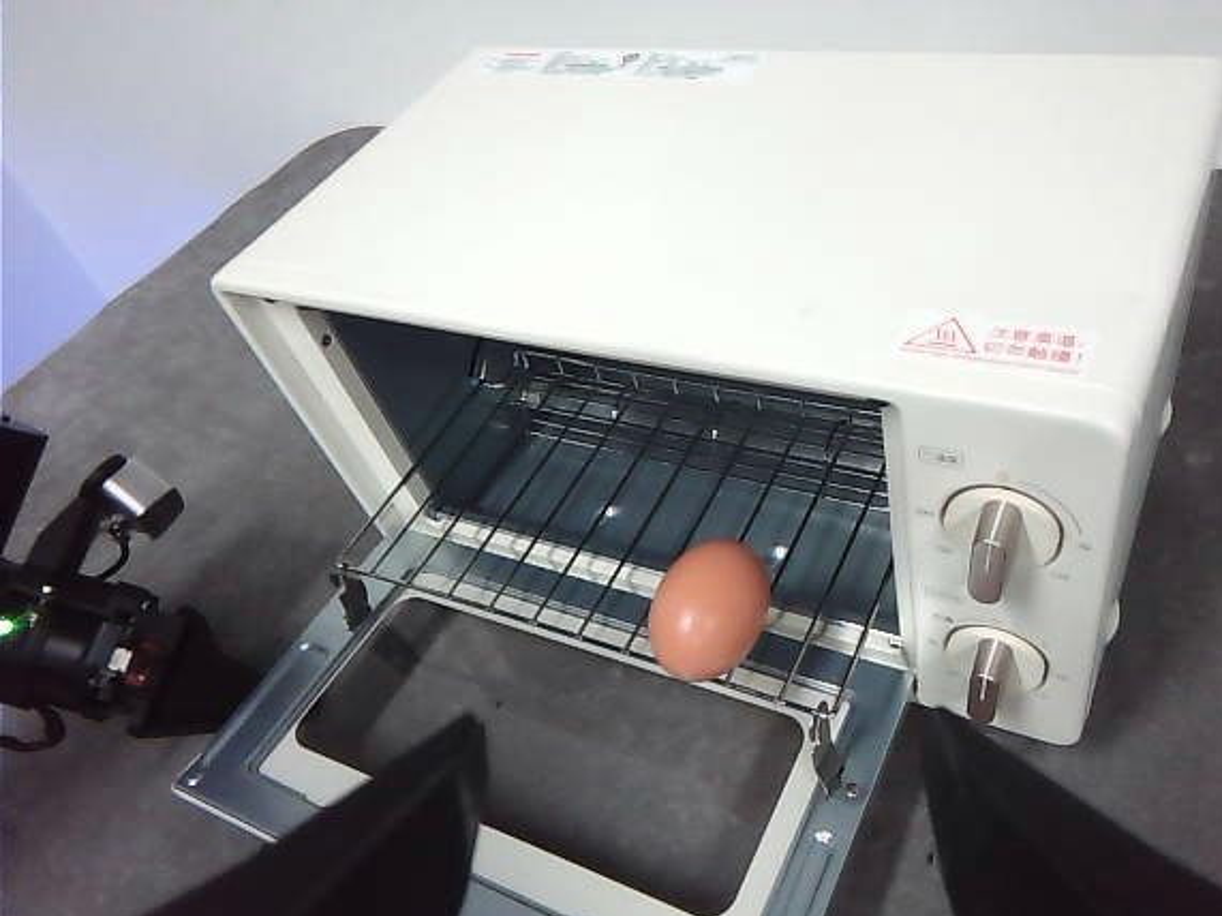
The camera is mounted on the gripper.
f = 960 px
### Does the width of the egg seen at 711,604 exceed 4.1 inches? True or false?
false

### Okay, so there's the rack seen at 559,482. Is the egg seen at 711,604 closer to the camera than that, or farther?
closer

